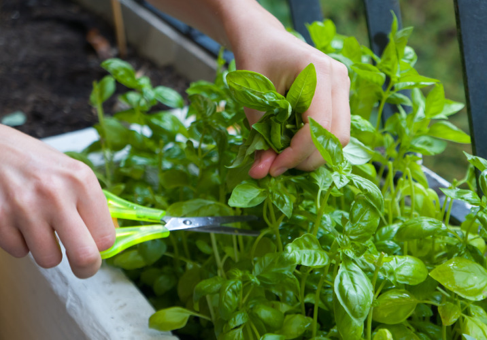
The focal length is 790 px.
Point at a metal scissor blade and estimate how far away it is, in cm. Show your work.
Position in the image: (205, 223)
Edges: (161, 221), (256, 219)
Size in pixels = √((256 - 161)² + (221 - 219)²) = 95 px
True size ≈ 7.0 cm
Distance from the camera = focal length × true size / size in pixels = 790 × 7.0 / 95 = 58.2 cm
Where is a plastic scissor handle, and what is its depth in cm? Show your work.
Position in the image: (134, 237)
Edges: (100, 251), (164, 226)
Size in pixels = √((164 - 100)² + (251 - 226)²) = 69 px
True size ≈ 4.9 cm
Distance from the camera = focal length × true size / size in pixels = 790 × 4.9 / 69 = 56.1 cm
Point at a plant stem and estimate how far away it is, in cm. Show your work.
Position in the image: (317, 302)
Edges: (312, 338), (324, 271)
Size in pixels = √((324 - 312)² + (338 - 271)²) = 68 px
True size ≈ 4.5 cm
Distance from the camera = focal length × true size / size in pixels = 790 × 4.5 / 68 = 52.3 cm
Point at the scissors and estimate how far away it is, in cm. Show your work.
Position in the image: (162, 224)
Edges: (112, 216), (259, 232)
Size in pixels = √((259 - 112)² + (232 - 216)²) = 148 px
True size ≈ 10.8 cm
Distance from the camera = focal length × true size / size in pixels = 790 × 10.8 / 148 = 57.6 cm
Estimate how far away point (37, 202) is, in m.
0.491
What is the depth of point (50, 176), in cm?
49.5
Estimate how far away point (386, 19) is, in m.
0.723
